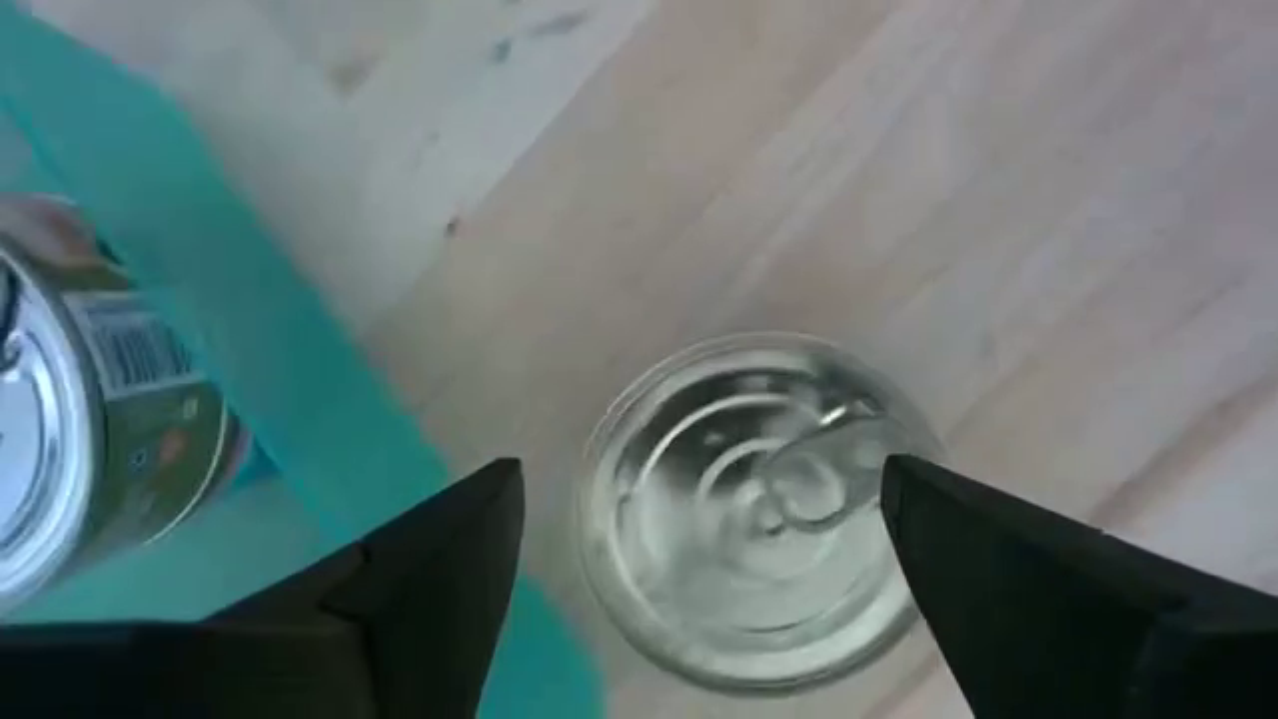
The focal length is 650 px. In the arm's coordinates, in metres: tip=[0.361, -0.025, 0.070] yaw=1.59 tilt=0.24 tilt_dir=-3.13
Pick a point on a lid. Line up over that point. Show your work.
Lid: pixel (46, 428)
Going straight down, the gripper lands at: (678, 399)
Offset right in the image ≈ -0.123 m
Offset up in the image ≈ 0.006 m, after correcting for the viewing angle (in raw pixels, the point is below the landing spot)
Image right, in the arm's axes = (cos(yaw), sin(yaw)) = (cos(1.59), sin(1.59)) = (-0.019, 1.000)
Image up, in the arm's axes = (-sin(yaw), cos(yaw)) = (-1.000, -0.019)
Move = offset right · image right + offset up · image up = -0.123 · (-0.019, 1.000) + 0.006 · (-1.000, -0.019) = (-0.004, -0.123) m
Goal = tip + move = (0.361, -0.025) + (-0.004, -0.123) = (0.357, -0.148) m
Length of the move = √((-0.004)² + (-0.123)²) = 0.123 m
Lined up already (within 0.02 m)? 0.123 ≥ 0.02, so no
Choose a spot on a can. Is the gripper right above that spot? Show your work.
Can: pixel (122, 432)
Going straight down, the gripper lands at: (678, 399)
Offset right in the image ≈ -0.113 m
Offset up in the image ≈ 0.005 m, after correcting for the viewing angle (in raw pixels, the point is below the landing spot)
Image right, in the arm's axes = (cos(yaw), sin(yaw)) = (cos(1.59), sin(1.59)) = (-0.019, 1.000)
Image up, in the arm's axes = (-sin(yaw), cos(yaw)) = (-1.000, -0.019)
Move = offset right · image right + offset up · image up = -0.113 · (-0.019, 1.000) + 0.005 · (-1.000, -0.019) = (-0.003, -0.113) m
Goal = tip + move = (0.361, -0.025) + (-0.003, -0.113) = (0.358, -0.138) m
Length of the move = √((-0.003)² + (-0.113)²) = 0.113 m
Lined up (within 0.02 m)? 0.113 ≥ 0.02, so no
